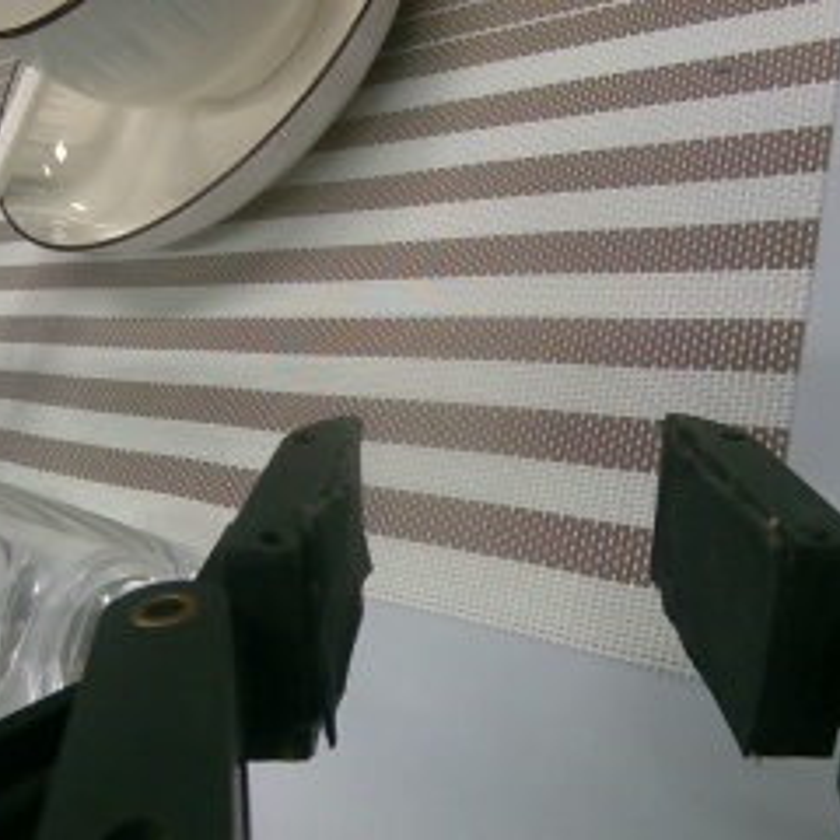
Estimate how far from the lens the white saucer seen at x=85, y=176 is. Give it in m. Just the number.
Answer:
0.270
